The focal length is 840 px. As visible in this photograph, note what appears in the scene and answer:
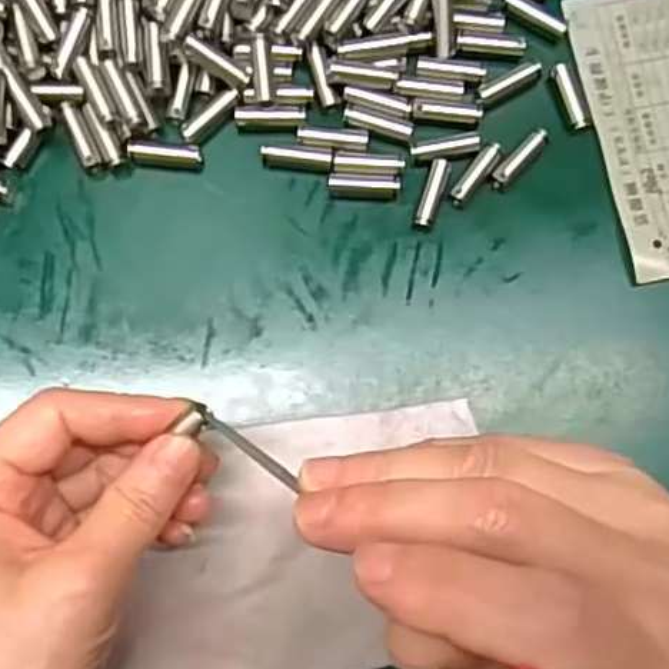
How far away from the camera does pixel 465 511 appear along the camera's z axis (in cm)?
16.3

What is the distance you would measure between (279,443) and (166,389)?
0.145 feet

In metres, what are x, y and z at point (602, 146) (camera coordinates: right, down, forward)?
(0.096, -0.067, 0.302)

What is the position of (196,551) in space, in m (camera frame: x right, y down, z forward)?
(-0.045, 0.070, 0.272)

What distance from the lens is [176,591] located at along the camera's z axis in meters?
0.270

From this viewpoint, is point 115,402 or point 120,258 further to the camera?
point 120,258

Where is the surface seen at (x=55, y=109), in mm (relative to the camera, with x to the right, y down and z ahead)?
(-97, -78, 298)

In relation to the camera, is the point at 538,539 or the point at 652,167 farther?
the point at 652,167

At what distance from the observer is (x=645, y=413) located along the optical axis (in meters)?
0.289

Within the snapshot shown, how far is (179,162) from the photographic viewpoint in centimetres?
29.7

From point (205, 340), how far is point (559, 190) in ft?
0.446

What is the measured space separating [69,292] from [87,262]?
1.2cm

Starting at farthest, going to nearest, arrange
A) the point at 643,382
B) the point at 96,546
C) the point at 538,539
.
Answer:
the point at 643,382
the point at 96,546
the point at 538,539

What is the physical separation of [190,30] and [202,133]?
34mm

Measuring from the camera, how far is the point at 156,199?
0.298m

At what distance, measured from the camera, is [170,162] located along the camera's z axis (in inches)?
11.77

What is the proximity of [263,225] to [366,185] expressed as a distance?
0.038m

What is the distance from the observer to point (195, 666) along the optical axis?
0.265m

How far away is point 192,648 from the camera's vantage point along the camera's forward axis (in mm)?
266

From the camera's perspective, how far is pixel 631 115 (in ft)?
1.000

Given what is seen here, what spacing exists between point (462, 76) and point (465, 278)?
0.072m

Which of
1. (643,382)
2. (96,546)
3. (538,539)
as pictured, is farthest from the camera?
(643,382)

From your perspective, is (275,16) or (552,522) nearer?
(552,522)
